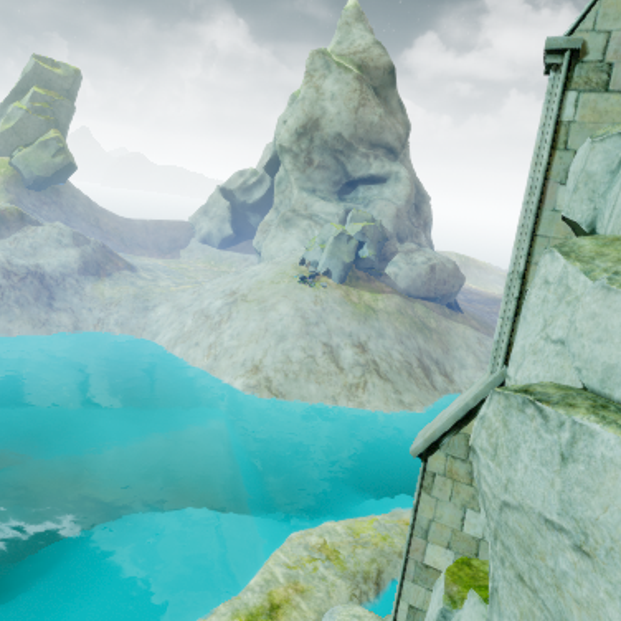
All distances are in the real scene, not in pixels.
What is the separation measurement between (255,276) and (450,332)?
658 inches

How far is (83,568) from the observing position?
1954 cm

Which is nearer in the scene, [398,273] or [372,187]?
[398,273]

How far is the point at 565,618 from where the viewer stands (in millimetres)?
2383

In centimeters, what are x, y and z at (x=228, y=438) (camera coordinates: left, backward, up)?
(511, -3179, -753)

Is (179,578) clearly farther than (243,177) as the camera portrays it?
No

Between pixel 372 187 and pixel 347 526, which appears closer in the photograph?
pixel 347 526

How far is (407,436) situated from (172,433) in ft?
47.8

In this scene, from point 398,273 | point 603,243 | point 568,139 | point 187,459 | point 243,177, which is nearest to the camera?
point 603,243

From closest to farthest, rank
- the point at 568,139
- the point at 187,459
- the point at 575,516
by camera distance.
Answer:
the point at 575,516
the point at 568,139
the point at 187,459

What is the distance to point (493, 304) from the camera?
62.6m

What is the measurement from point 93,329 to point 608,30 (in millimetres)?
40111

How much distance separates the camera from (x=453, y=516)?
30.9 ft

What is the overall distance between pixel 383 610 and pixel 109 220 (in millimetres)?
59436

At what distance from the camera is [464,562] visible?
25.6 ft

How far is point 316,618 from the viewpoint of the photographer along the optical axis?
1724 cm

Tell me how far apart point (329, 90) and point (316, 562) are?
4402 cm

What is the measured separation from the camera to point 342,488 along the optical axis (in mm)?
30098

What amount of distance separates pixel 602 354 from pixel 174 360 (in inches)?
1490

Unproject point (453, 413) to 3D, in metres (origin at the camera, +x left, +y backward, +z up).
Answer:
(-2.20, -9.06, -1.62)

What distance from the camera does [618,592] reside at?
2048 millimetres

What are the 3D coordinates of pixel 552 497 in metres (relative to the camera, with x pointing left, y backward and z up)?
(-0.92, -2.30, -0.72)

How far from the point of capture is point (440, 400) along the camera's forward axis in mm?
39221
